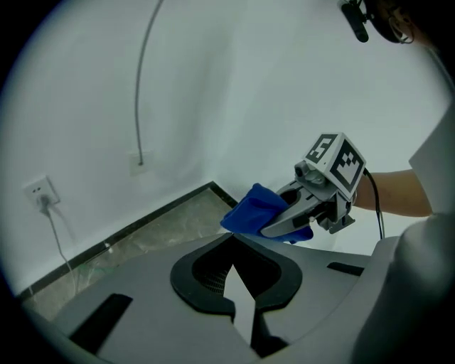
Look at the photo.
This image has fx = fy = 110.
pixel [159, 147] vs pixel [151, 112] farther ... Pixel [159, 147].
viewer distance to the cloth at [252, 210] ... 17.0cm.
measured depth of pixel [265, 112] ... 60.8cm.
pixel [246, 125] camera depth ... 69.0cm.
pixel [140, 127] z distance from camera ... 24.9cm.
